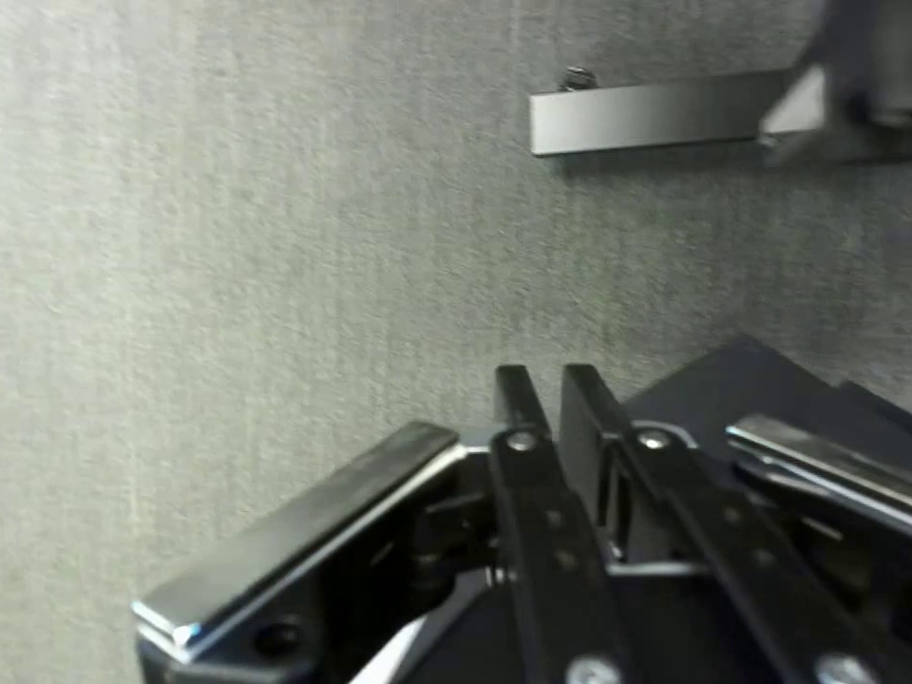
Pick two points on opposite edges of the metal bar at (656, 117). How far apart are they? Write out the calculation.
Physical span ≈ 7.0 cm
Edges: (654, 84), (659, 146)
Span in the image = √((659 − 654)² + (146 − 84)²) = 62 px
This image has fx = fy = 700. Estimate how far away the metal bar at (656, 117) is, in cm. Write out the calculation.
Depth = focal length × physical span / span in the image = 700 × 7.0 / 62 = 79.0 cm
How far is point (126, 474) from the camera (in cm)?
117.5
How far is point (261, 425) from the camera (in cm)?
109.1
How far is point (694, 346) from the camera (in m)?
0.87
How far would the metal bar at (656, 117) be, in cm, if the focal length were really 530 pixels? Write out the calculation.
Depth = focal length × physical span / span in the image = 530 × 7.0 / 62 = 59.8 cm
